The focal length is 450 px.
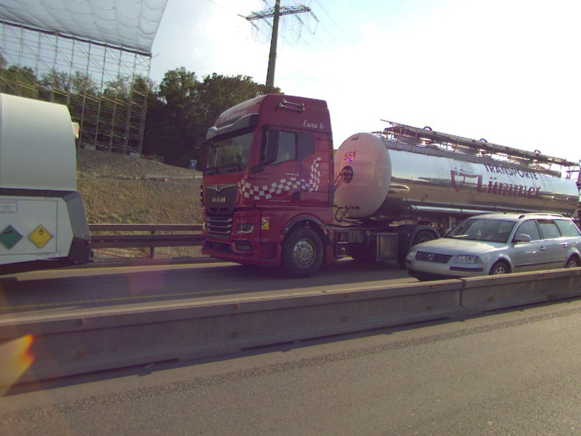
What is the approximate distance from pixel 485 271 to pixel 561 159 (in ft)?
41.5

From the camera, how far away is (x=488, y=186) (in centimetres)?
1402

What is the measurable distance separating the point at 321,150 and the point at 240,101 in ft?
6.71

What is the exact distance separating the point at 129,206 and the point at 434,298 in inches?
2394

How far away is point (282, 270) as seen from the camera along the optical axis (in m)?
9.87

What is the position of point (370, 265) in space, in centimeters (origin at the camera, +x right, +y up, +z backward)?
(199, -115, -1157)

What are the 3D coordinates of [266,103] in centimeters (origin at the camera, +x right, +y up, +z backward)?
(-50, 226, -926)

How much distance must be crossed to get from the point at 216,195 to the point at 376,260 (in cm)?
518

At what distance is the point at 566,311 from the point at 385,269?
4.33 m

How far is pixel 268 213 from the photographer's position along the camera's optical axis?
9248mm

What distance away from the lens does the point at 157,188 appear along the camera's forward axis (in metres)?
68.5

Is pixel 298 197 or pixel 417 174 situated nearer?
pixel 298 197

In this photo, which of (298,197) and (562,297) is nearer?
(562,297)

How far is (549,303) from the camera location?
7600mm

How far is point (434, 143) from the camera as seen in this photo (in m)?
13.4

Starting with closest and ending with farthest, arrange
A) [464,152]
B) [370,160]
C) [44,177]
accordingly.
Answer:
[44,177] → [370,160] → [464,152]

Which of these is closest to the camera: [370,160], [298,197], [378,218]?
[298,197]

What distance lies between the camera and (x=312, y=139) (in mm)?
9882

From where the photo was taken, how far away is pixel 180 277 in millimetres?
8719

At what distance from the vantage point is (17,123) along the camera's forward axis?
686 centimetres

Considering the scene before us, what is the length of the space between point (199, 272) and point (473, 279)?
5.23 metres

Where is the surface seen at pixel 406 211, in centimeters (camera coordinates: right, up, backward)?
(307, 17, -1229)

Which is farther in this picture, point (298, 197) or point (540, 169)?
point (540, 169)
